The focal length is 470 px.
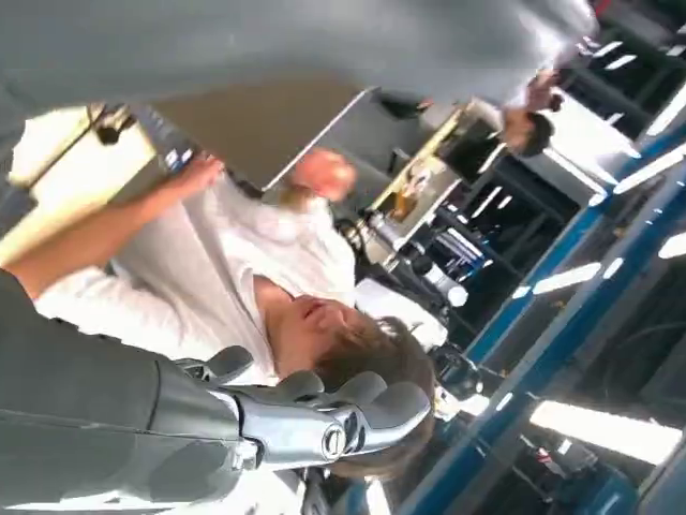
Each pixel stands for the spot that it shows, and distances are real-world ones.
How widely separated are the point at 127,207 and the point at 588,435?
2.81 meters

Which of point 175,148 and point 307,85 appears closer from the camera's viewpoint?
point 307,85

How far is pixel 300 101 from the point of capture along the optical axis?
15.69 inches

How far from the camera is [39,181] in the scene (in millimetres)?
487

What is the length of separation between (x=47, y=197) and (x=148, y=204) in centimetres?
14.3

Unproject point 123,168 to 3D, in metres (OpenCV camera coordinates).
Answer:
(-0.293, -0.118, 0.596)

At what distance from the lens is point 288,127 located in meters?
0.39

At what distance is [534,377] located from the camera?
393.0 cm

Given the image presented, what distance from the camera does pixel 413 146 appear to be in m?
2.73

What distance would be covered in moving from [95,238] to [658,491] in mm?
2441

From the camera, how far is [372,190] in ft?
8.90

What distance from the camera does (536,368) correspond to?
3.93 metres

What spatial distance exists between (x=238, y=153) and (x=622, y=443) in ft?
8.86

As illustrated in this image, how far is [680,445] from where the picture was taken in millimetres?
2116

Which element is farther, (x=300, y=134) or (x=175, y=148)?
(x=175, y=148)

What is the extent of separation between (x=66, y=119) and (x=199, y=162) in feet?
0.82

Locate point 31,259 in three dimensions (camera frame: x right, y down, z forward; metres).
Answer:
(-0.385, 0.002, 0.540)

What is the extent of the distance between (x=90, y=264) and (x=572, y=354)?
4125 mm

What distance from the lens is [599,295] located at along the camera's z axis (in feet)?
13.14

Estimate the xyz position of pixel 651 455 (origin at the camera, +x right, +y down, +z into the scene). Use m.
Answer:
(1.404, 0.907, 2.220)
